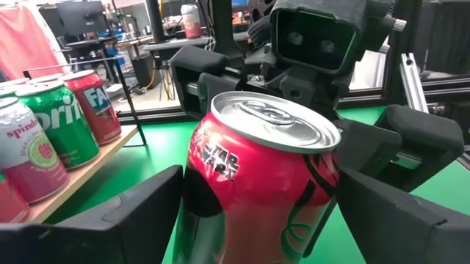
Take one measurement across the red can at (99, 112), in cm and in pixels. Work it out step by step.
True span: about 12.2 cm
Edge pixels: (77, 73), (115, 139)
Span in the image = sqrt((115 - 77)^2 + (139 - 73)^2) = 76 px
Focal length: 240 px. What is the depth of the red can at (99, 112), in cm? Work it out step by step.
Distance from the camera = focal length * true span / span in the image = 240 * 12.2 / 76 = 38.5 cm
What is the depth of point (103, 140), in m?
0.40
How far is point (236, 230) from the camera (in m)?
0.08
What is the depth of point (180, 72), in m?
0.17
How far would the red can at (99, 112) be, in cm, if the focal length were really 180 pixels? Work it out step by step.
Distance from the camera = focal length * true span / span in the image = 180 * 12.2 / 76 = 28.9 cm
